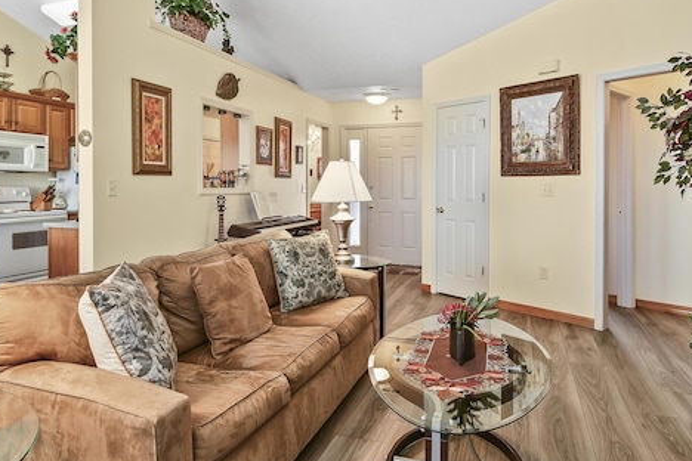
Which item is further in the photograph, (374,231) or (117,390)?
(374,231)

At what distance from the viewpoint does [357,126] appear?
22.8 ft

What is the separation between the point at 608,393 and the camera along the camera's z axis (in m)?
2.60

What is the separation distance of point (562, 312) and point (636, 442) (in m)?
1.97

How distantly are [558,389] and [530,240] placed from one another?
1776 mm

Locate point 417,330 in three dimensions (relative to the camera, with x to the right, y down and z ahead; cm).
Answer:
(34, 47, 225)

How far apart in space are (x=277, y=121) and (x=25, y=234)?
282cm

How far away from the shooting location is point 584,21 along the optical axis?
12.1ft

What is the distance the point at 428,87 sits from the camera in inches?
200

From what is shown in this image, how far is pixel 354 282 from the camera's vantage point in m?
3.03

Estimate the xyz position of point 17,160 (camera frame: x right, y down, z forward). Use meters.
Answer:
(-3.44, -0.74, 5.10)

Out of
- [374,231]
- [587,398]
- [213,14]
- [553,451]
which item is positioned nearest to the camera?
[553,451]

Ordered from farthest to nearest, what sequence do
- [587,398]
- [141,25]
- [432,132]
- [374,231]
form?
[374,231]
[432,132]
[141,25]
[587,398]

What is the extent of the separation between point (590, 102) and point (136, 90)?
3.46 metres

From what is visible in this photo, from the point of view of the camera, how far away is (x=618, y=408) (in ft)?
7.95

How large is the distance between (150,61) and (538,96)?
3166 mm

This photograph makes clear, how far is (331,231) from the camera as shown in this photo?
714cm

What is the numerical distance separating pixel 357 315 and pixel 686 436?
166 cm

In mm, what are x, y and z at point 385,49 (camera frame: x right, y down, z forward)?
(415, -1902, 4863)

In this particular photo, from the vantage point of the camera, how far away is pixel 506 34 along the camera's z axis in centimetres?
425

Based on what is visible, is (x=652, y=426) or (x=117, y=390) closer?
(x=117, y=390)

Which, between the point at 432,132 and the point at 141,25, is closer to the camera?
the point at 141,25

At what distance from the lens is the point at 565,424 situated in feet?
7.47
